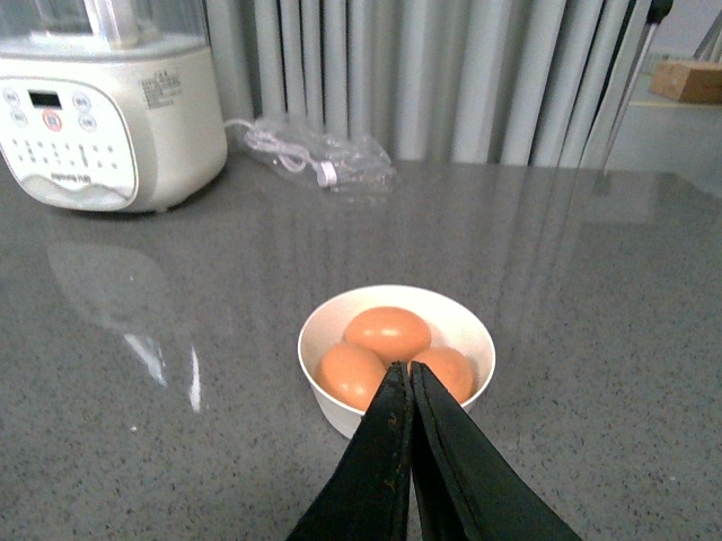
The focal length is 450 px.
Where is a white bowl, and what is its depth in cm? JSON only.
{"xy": [455, 327], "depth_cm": 30.3}
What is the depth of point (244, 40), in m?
0.64
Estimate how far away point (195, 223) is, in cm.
50.8
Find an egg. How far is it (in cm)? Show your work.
Location: (350, 371)
Endpoints: (336, 398), (363, 347)
Apparent size = √((363 - 336)² + (398 - 347)²) = 58 px
Actual size ≈ 3.5 cm
Depth = focal length · actual size / apparent size = 450 · 3.5 / 58 = 27.2 cm
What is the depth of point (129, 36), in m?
0.43
